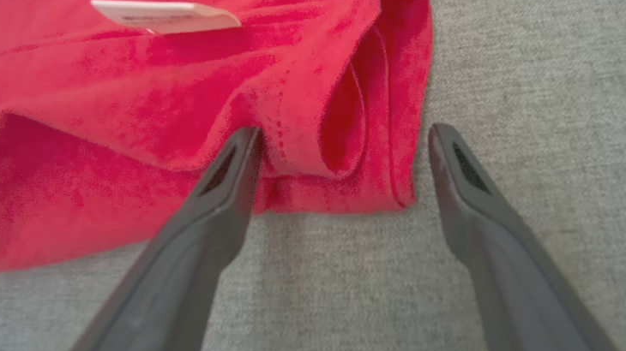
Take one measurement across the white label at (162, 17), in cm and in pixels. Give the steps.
Physical size: about 4.4 cm
Edges: (105, 15), (239, 20)
Size in pixels = sqrt((239 - 105)^2 + (20 - 15)^2) = 134 px
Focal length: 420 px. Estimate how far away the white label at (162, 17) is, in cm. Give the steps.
Depth = focal length * physical size / size in pixels = 420 * 4.4 / 134 = 13.8 cm
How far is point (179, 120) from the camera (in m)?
0.129
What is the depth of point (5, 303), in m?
0.126
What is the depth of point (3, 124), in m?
0.136
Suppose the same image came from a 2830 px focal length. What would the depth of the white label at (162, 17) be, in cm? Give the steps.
Depth = focal length * physical size / size in pixels = 2830 * 4.4 / 134 = 92.9 cm
